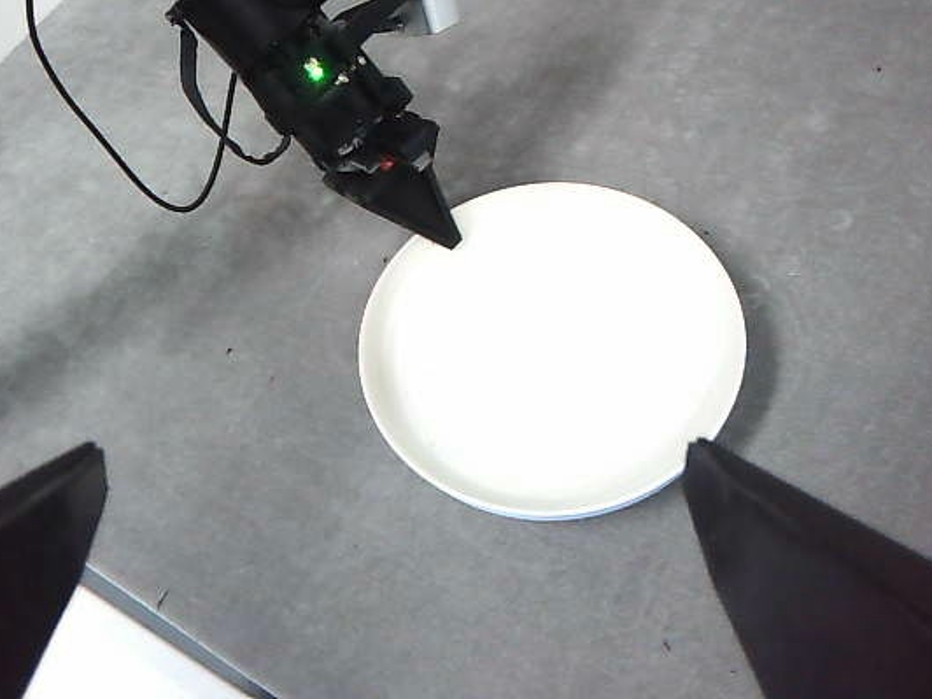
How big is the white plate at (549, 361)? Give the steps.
Physical size ≈ 20.9 cm
Edge pixels: (360, 352), (743, 352)
Apparent size = 743 − 360 = 383 px
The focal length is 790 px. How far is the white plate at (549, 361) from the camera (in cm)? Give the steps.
Depth = focal length × physical size / apparent size = 790 × 20.9 / 383 = 43.1 cm
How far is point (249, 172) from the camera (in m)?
0.623
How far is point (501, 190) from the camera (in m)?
0.542
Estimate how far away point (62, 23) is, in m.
0.843
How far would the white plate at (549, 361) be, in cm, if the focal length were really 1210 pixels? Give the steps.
Depth = focal length × physical size / apparent size = 1210 × 20.9 / 383 = 66.0 cm
